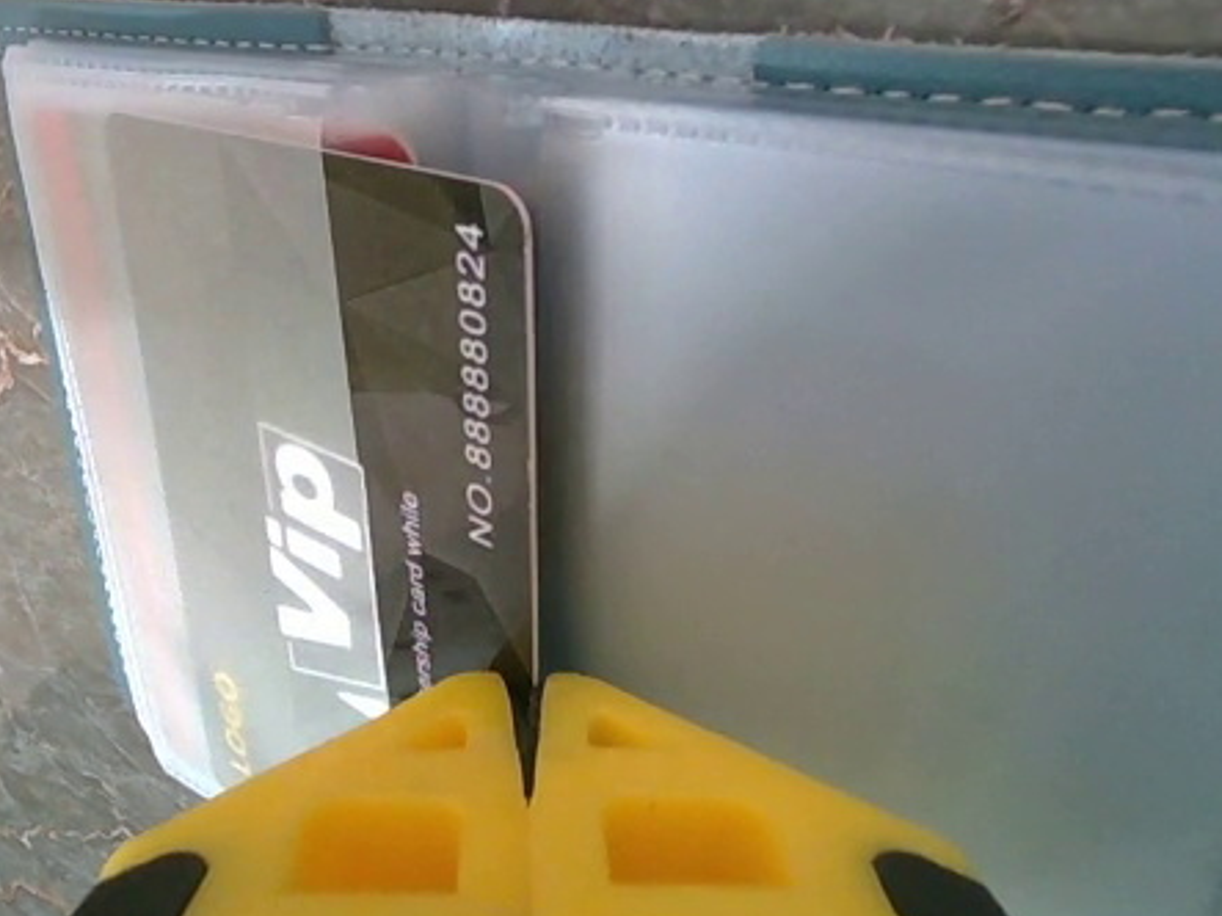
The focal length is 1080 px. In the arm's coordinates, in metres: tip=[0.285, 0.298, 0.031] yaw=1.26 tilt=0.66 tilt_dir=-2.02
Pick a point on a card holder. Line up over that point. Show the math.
Card holder: pixel (975, 382)
Spot straight below the gripper: (625, 650)
Offset right in the image ≈ 0.030 m
Offset up in the image ≈ 0.039 m
Image right, in the arm's axes = (cos(yaw), sin(yaw)) = (cos(1.26), sin(1.26)) = (0.306, 0.952)
Image up, in the arm's axes = (-sin(yaw), cos(yaw)) = (-0.952, 0.306)
Move = offset right × image right + offset up × image up = 0.030 × (0.306, 0.952) + 0.039 × (-0.952, 0.306) = (-0.028, 0.040) m
New position = tip + move = (0.285, 0.298) + (-0.028, 0.040) = (0.257, 0.338) m
Distance to move = √((-0.028)² + 0.040²) = 0.049 m
Lined up before the move (within 0.02 m)? 0.049 ≥ 0.02, so no
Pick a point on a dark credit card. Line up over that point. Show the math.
Dark credit card: pixel (332, 304)
Spot straight below the gripper: (625, 650)
Offset right in the image ≈ -0.022 m
Offset up in the image ≈ 0.035 m
Image right, in the arm's axes = (cos(yaw), sin(yaw)) = (cos(1.26), sin(1.26)) = (0.306, 0.952)
Image up, in the arm's axes = (-sin(yaw), cos(yaw)) = (-0.952, 0.306)
Move = offset right × image right + offset up × image up = -0.022 × (0.306, 0.952) + 0.035 × (-0.952, 0.306) = (-0.040, -0.010) m
New position = tip + move = (0.285, 0.298) + (-0.040, -0.010) = (0.245, 0.288) m
Distance to move = √((-0.040)² + (-0.010)²) = 0.041 m
Lined up before the move (within 0.02 m)? 0.041 ≥ 0.02, so no
